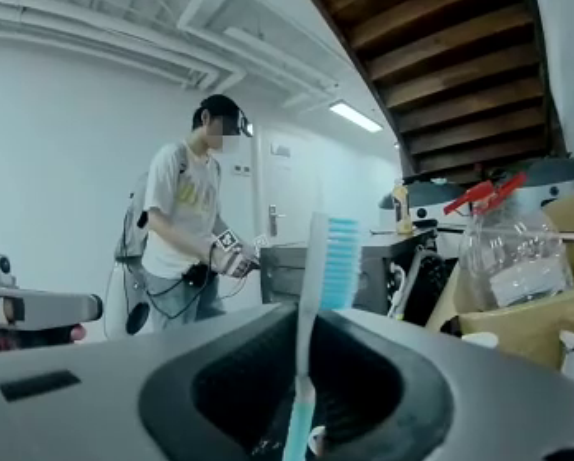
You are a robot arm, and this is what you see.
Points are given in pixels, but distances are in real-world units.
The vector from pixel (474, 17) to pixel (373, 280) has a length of 6 feet.
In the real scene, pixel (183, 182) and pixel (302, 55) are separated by 6 feet, point to point.
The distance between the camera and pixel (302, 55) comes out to 7 feet.
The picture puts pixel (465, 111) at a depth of 5 feet.
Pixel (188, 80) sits 6 feet from the camera.
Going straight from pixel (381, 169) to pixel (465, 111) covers 10 feet.
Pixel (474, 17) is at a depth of 3 feet.
